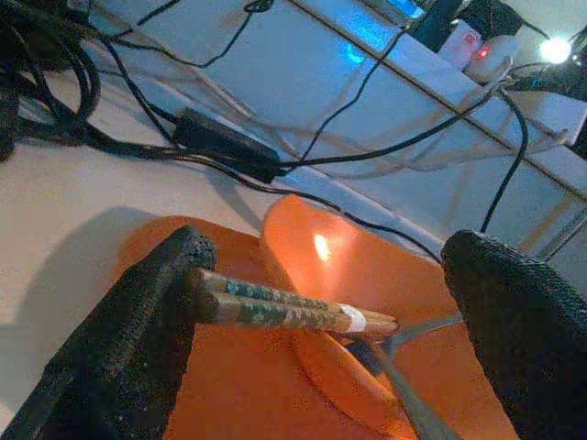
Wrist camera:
Estimate how far from the lens the point at [359, 51] is. Tell me briefly.
The point at [359, 51] sits 432 mm from the camera.

Which one is deeper in the image, the point at [505, 16] or the point at [271, 297]? Use a full sentence.
In this photo, of the point at [271, 297] and the point at [505, 16], the more distant one is the point at [505, 16].

How far does the camera sit from the point at [367, 80]? Use a full sentence.
The estimated depth of the point at [367, 80] from the camera is 443 mm.

What's the distance to the point at [458, 107] from the camera position? Use a full sentence.
The camera is separated from the point at [458, 107] by 457 mm.

What is the distance between the camera and the point at [388, 142]? Use a full sentence.
The photo places the point at [388, 142] at a depth of 476 mm.

What depth does the camera see the point at [327, 176] at? Use a full sentence.
Seen from the camera, the point at [327, 176] lies at a depth of 506 mm.

how far is it the point at [359, 51] to the point at [271, 297]
Use a full sentence.
The direct distance between the point at [359, 51] and the point at [271, 297] works out to 405 mm.

The point at [458, 107] and the point at [327, 176]: distance? Use a full sentence.
Going straight from the point at [458, 107] to the point at [327, 176] covers 183 mm.

